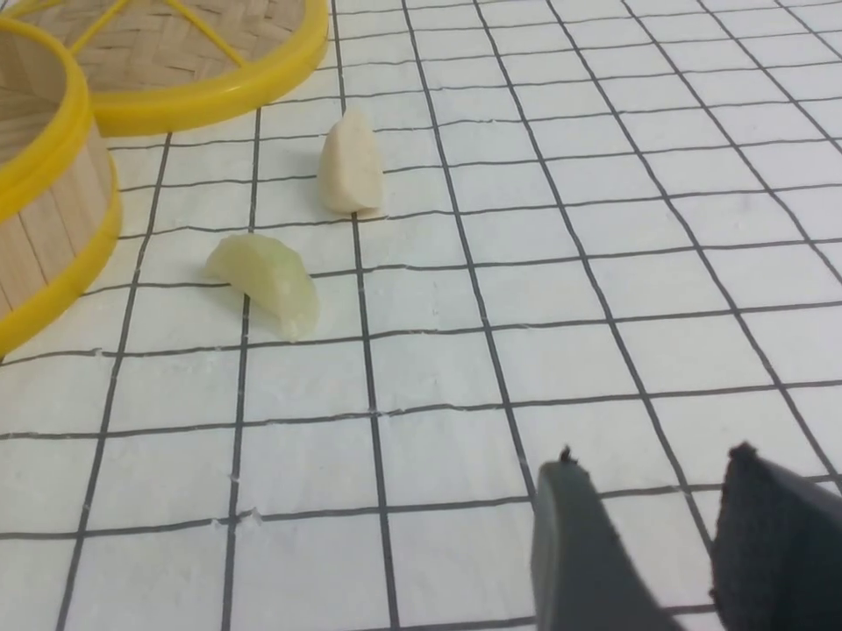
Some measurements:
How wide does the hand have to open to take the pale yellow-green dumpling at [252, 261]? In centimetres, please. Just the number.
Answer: 2.7
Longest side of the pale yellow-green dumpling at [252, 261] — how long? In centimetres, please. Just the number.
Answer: 5.2
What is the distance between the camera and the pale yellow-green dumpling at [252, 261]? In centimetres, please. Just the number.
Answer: 32.2
